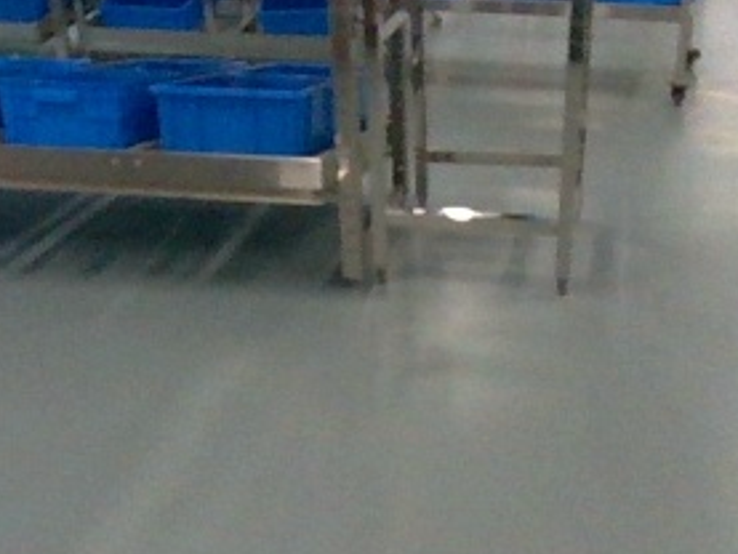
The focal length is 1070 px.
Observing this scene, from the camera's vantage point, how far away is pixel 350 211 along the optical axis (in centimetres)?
265.0

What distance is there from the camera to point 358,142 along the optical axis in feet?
8.544

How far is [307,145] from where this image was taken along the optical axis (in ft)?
8.377

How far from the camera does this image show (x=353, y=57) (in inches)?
98.98
